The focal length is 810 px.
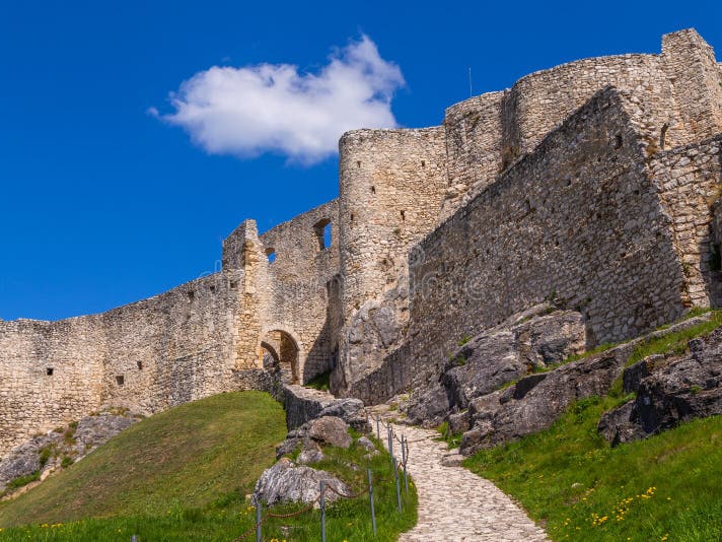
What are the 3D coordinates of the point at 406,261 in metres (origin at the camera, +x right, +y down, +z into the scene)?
(1.91, -0.41, 34.25)

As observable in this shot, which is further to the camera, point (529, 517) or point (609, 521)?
point (529, 517)

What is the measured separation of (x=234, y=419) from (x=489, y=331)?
1087cm

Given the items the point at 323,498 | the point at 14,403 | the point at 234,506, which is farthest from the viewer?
the point at 14,403

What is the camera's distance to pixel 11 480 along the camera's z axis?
33626mm

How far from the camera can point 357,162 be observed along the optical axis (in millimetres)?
36627

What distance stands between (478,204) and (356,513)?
576 inches

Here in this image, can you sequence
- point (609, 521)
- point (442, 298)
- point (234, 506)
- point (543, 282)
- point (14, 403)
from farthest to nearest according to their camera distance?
1. point (14, 403)
2. point (442, 298)
3. point (543, 282)
4. point (234, 506)
5. point (609, 521)

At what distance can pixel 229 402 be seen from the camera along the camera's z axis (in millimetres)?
32673

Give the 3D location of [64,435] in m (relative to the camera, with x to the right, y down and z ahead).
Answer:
(-13.43, 7.46, 36.36)

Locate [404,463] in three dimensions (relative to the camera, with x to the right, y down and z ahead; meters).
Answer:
(0.79, 3.54, 14.87)

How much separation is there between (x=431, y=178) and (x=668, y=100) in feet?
35.5

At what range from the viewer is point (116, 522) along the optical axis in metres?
13.1

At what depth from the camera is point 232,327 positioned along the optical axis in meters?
37.1

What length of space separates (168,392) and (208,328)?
12.4 ft

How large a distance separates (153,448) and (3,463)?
1188 cm

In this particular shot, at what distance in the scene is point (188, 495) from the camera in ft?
67.8

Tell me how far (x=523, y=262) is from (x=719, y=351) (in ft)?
35.0

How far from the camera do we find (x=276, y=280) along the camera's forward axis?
39192 millimetres

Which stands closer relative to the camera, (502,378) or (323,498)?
(323,498)

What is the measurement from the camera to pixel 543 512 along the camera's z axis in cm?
1196

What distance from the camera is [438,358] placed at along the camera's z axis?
26.5 m
